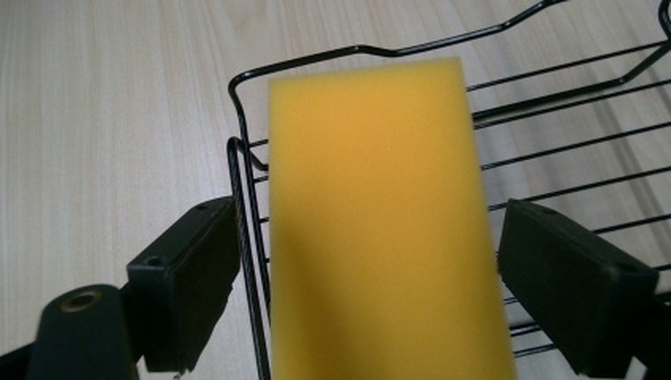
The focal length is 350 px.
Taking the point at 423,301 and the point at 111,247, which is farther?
the point at 111,247

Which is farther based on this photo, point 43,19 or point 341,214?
point 43,19

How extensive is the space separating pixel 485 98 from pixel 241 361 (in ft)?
0.606

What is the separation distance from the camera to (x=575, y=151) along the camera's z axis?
173mm

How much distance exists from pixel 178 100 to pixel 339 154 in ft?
0.461

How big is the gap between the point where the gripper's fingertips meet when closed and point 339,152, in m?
0.021

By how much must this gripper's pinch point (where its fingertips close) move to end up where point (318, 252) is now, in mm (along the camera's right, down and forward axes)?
(-14, 13, -6)

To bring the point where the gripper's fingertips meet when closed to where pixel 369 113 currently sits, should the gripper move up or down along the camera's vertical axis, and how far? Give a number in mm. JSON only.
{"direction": "up", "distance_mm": 33}

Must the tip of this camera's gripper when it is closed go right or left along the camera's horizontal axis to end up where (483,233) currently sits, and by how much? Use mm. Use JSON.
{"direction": "right", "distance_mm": 31}

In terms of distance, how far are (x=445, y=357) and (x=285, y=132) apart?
8.6cm

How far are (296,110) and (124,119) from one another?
5.71 inches

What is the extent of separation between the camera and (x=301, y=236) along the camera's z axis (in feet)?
0.357

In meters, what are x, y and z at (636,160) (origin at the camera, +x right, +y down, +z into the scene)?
(0.149, -0.014, 0.169)

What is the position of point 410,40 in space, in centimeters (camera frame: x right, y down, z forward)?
(4.4, -8.7, 20.1)

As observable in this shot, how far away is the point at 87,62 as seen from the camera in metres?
0.224

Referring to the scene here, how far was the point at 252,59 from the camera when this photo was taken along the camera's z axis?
210 mm

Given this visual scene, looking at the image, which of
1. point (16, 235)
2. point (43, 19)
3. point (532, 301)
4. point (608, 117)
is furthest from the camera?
point (43, 19)

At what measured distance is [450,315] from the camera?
9.8 cm

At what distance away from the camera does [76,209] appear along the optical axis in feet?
0.646

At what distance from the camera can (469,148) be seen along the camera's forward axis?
11.2 centimetres

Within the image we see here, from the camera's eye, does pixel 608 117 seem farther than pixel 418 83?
Yes

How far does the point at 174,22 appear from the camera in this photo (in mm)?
224

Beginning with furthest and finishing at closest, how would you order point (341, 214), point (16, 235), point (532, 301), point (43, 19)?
1. point (43, 19)
2. point (16, 235)
3. point (341, 214)
4. point (532, 301)

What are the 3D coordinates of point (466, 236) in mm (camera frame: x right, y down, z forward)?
(37, 13, 97)

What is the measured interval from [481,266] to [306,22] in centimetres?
18.3

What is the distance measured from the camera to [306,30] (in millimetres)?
211

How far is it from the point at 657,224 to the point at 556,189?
0.151 ft
